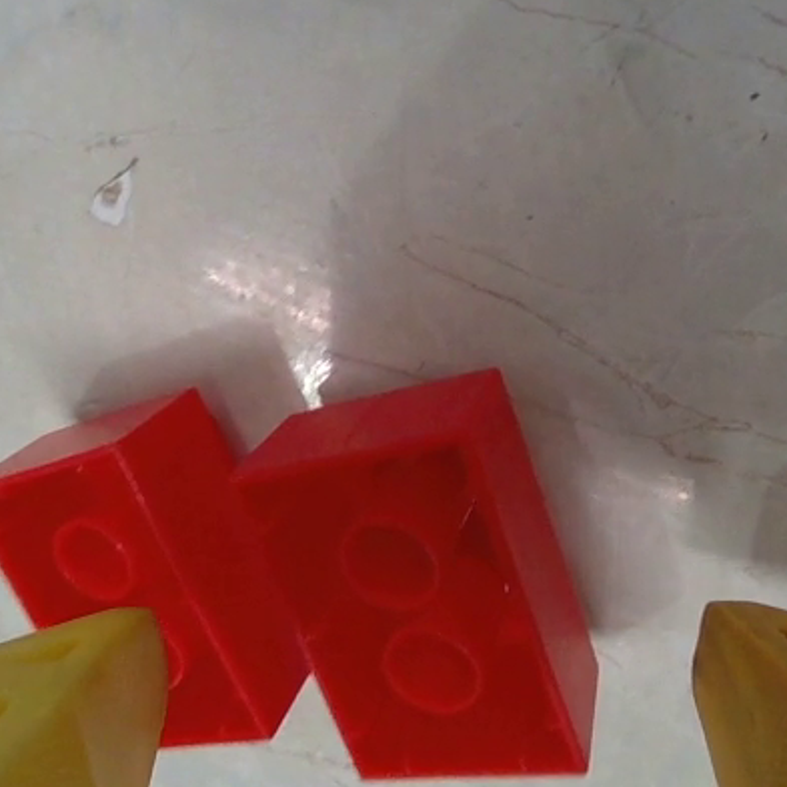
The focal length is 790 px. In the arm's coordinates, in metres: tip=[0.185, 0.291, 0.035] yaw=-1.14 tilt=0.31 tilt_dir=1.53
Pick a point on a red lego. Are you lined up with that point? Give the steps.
Red lego: pixel (395, 505)
Going straight down, the gripper lands at: (436, 629)
Offset right in the image ≈ -0.005 m
Offset up in the image ≈ 0.016 m
Image right, in the arm's axes = (cos(yaw), sin(yaw)) = (cos(-1.14), sin(-1.14)) = (0.418, -0.909)
Image up, in the arm's axes = (-sin(yaw), cos(yaw)) = (0.909, 0.418)
Move = offset right · image right + offset up · image up = -0.005 · (0.418, -0.909) + 0.016 · (0.909, 0.418) = (0.012, 0.011) m
Goal = tip + move = (0.185, 0.291) + (0.012, 0.011) = (0.197, 0.302) m
Distance to move = √(0.012² + 0.011²) = 0.016 m
Lined up (within 0.02 m)? 0.016 < 0.02, so yes
